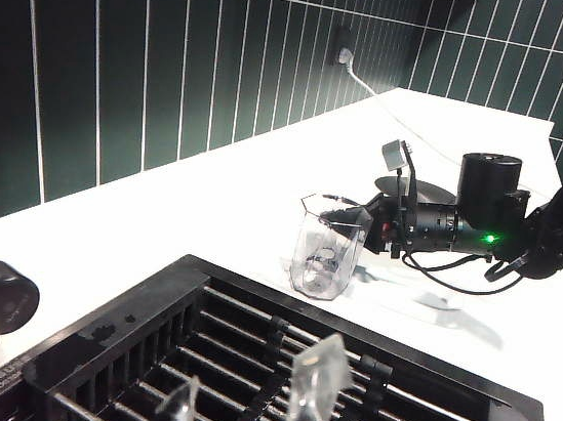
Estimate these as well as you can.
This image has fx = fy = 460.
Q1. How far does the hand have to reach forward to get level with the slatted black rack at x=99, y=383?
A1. Along the tool axis, the slatted black rack at x=99, y=383 sits beyond the tool tip by 21.7cm.

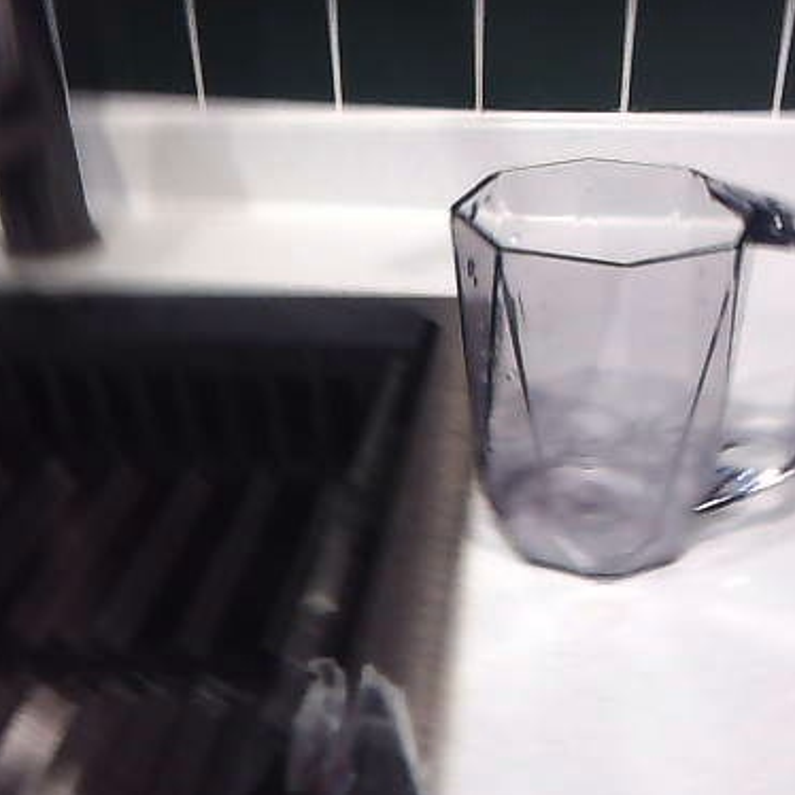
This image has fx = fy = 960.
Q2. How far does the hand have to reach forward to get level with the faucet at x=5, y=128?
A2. Along the tool axis, the faucet at x=5, y=128 sits beyond the tool tip by 35.2cm.

